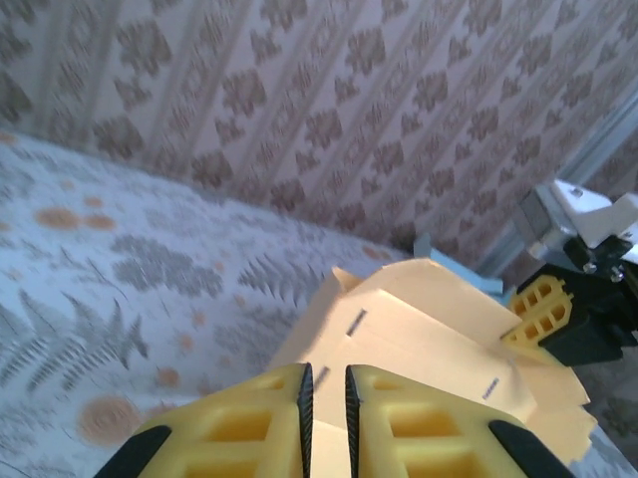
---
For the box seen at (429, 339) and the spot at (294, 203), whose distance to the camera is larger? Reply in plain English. The spot at (294, 203) is further.
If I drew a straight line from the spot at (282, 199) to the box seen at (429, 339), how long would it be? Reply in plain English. roughly 18.8 inches
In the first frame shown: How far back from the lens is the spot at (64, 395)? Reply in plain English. Estimated at 11.2 inches.
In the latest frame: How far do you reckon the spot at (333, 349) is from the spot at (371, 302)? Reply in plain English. Roughly 1.5 inches in a straight line.
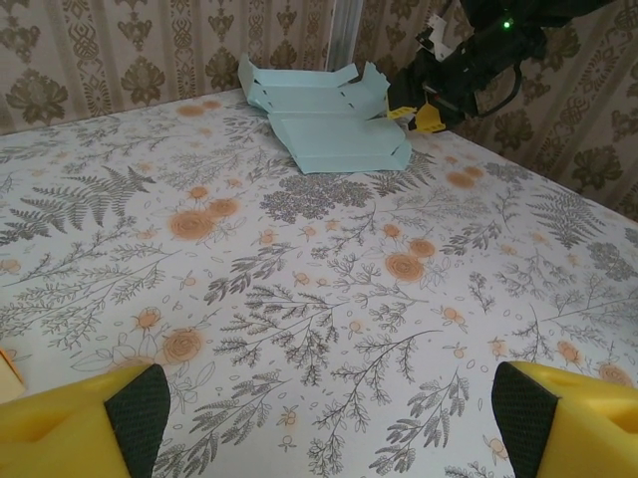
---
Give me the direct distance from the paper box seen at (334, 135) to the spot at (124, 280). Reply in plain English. The distance is about 14.8 inches.
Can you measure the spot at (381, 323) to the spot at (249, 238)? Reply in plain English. ~6.1 inches
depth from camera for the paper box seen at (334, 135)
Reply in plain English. I'd estimate 23.3 inches.
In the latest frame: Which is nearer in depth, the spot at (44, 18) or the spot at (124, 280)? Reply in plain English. It looks like the spot at (124, 280) is nearer.
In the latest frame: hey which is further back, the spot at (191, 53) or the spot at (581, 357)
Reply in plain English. That would be the spot at (191, 53).
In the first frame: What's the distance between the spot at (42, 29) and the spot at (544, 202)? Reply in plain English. Just about 22.8 inches.
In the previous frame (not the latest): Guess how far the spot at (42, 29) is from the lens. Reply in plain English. Roughly 18.4 inches from the viewpoint.
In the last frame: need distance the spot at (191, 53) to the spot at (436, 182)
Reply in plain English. I'd say 17.1 inches.
